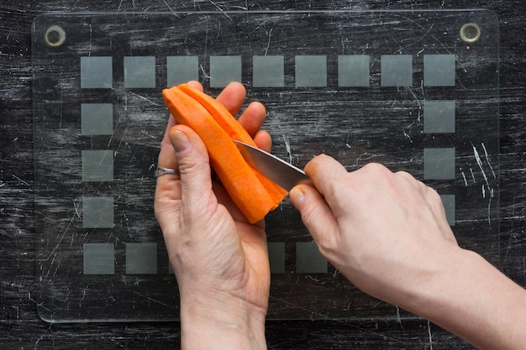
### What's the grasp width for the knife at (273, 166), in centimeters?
2 cm

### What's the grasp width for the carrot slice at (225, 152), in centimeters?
4 cm

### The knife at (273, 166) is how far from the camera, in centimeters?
63 cm

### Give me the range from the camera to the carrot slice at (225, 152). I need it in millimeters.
625 mm

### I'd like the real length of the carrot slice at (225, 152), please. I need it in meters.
0.13 m

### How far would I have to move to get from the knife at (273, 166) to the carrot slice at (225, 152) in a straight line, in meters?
0.04 m

